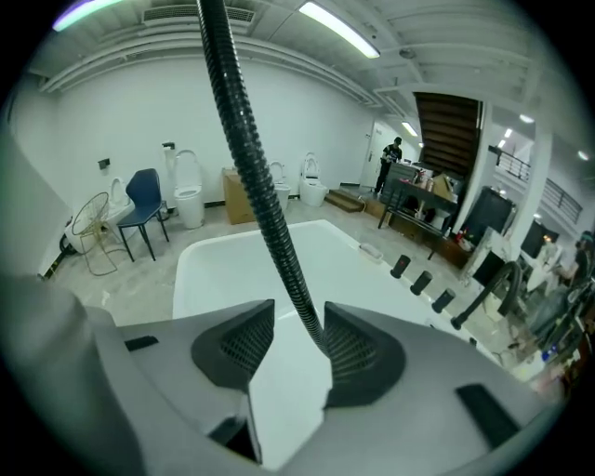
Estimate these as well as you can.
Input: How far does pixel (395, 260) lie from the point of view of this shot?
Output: about 148.0 cm
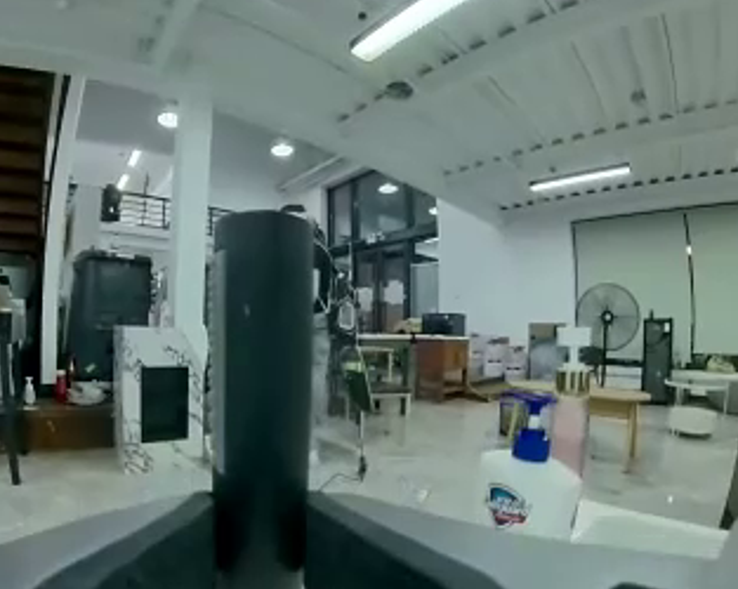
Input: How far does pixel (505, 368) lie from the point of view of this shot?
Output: about 532.6 cm
